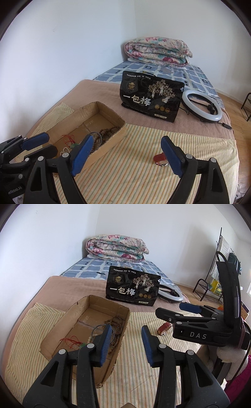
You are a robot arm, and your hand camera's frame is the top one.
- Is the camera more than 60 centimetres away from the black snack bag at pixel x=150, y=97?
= No.
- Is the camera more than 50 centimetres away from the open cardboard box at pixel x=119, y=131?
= No.
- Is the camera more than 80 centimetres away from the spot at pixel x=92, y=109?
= No.
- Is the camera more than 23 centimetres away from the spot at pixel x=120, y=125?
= Yes.
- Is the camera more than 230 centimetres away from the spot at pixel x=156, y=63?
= No.
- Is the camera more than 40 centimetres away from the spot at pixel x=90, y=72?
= Yes.
